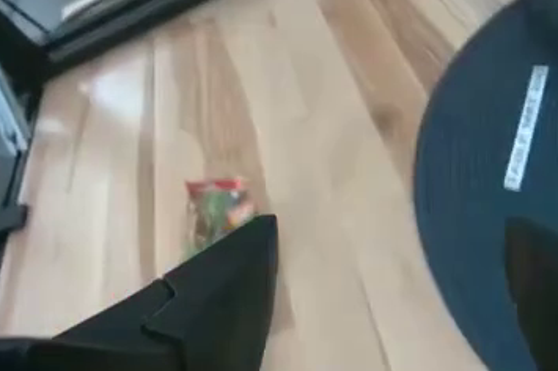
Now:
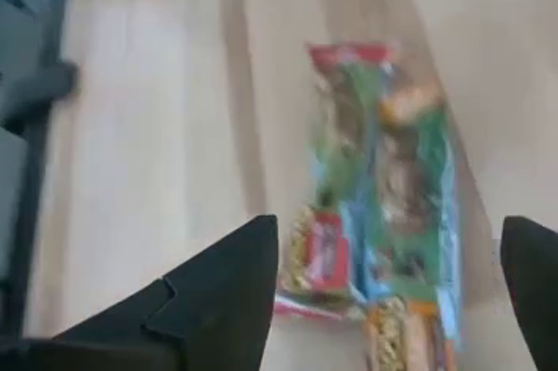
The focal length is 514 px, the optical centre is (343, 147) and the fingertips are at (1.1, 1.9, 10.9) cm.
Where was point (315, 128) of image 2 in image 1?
[184, 233]
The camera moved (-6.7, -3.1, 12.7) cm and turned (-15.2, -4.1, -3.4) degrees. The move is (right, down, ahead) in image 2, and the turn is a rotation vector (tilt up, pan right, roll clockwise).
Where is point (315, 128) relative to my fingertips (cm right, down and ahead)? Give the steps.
Same point in image 1: (184, 233)
Lens distortion: small
With the camera's turn undone = (184, 233) rotated by (15.2, 4.1, 3.4) degrees = (224, 87)
Shift in x = 224 - 315 = -91 px
Pixels from centre = 224 - 343 = -119 px
Depth = (focal length × move right - pixels from centre × move ahead) / shift = (514 × (-6.7) - (-119) × 12.7) / (-91) = (-3443.8 - (-1511.3)) / (-91) = -1932.5 / (-91) = 21.2 cm
Right of the camera = (x - centre x) × depth / focal length = (315 - 343) × 21.2 / 514 = -1.2 cm
Down from the camera = (y - centre y) × depth / focal length = (128 - 147) × 21.2 / 514 = -0.8 cm
From the fingertips = (right, down, depth) - fingertips = (-1.2, -0.8, 21.2) - (1.1, 1.9, 10.9) = (-2.3, -2.7, 10.3) cm
If I closed now, would that point be between the fingertips? no
